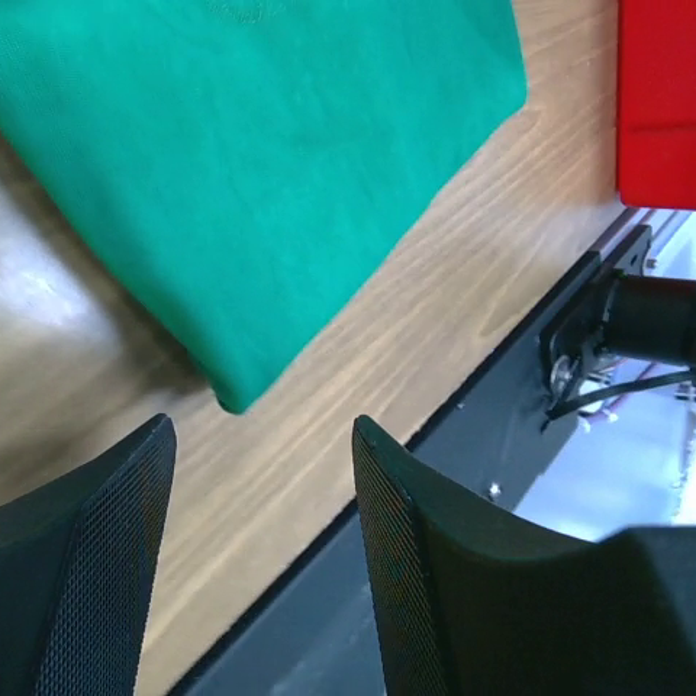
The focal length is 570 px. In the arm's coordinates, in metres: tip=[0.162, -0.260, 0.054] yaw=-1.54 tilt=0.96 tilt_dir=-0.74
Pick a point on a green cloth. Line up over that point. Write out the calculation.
Green cloth: pixel (242, 152)
Going straight down, the gripper lands at: (168, 391)
Offset right in the image ≈ 0.015 m
Offset up in the image ≈ 0.071 m
Image right, in the arm's axes = (cos(yaw), sin(yaw)) = (cos(-1.54), sin(-1.54)) = (0.031, -1.000)
Image up, in the arm's axes = (-sin(yaw), cos(yaw)) = (1.000, 0.031)
Move = offset right · image right + offset up · image up = 0.015 · (0.031, -1.000) + 0.071 · (1.000, 0.031) = (0.071, -0.013) m
Goal = tip + move = (0.162, -0.260) + (0.071, -0.013) = (0.233, -0.273) m
Distance to move = √(0.071² + (-0.013)²) = 0.072 m
Already lined up (within 0.02 m)? 0.072 ≥ 0.02, so no
